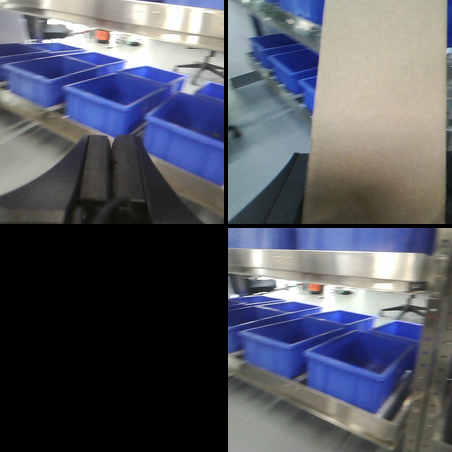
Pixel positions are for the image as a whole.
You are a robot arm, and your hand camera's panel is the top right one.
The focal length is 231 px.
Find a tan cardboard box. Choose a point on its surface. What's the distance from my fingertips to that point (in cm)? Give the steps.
Where the fingertips would meet: pixel (372, 162), depth ≈ 12.0 cm
Tan cardboard box: pixel (379, 112), depth ≈ 8.6 cm
Ahead = object depth − fingertip depth = 8.6 − 12.0 = -3.4 cm
Right of the fingertips ≈ 0.3 cm
Down from the fingertips ≈ -2.7 cm
Straight-line distance = √(ahead² + right² + down²) = √((-3.4)² + 0.3² + (-2.7)²) = 4.4 cm
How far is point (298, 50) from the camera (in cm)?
161.2
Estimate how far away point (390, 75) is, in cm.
8.8
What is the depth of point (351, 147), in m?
0.085
